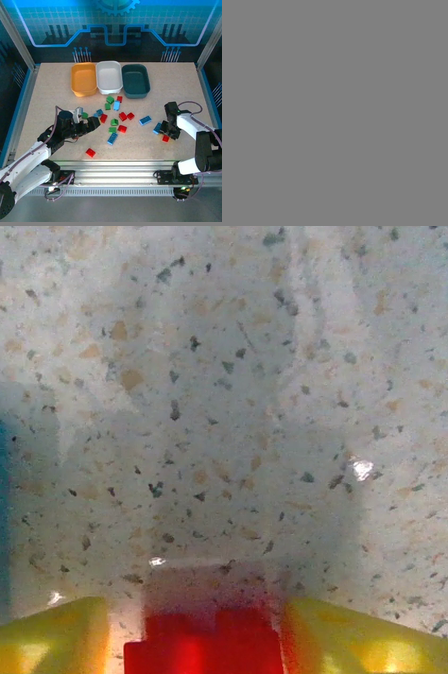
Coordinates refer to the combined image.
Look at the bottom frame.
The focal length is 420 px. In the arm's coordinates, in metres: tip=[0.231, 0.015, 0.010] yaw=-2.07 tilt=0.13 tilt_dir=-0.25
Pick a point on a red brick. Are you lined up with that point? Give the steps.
Red brick: pixel (207, 671)
Where the gripper would land: (194, 616)
Gap right in the image ≈ 0.003 m
Gap up in the image ≈ -0.005 m
Image right, in the arm's axes = (cos(yaw), sin(yaw)) = (cos(-2.07), sin(-2.07)) = (-0.479, -0.878)
Image up, in the arm's axes = (-sin(yaw), cos(yaw)) = (0.878, -0.479)
Move = gap right × image right + gap up × image up = 0.003 × (-0.479, -0.878) + (-0.005) × (0.878, -0.479) = (-0.006, 0.000) m
Target = tip + move = (0.231, 0.015) + (-0.006, 0.000) = (0.225, 0.015) m
Distance to move = √((-0.006)² + 0.000²) = 0.006 m
Lined up (within 0.02 m)? 0.006 < 0.02, so yes
